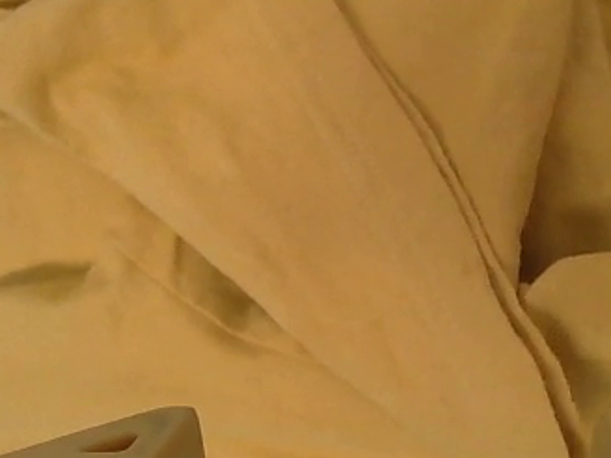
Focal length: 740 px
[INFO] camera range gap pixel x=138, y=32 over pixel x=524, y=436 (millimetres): 43
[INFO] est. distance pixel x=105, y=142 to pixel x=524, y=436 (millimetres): 138
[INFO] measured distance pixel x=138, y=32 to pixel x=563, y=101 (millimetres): 119
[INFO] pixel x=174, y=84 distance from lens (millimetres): 208
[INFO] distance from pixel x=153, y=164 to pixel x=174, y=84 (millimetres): 23
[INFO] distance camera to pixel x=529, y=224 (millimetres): 190
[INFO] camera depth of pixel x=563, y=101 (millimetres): 184
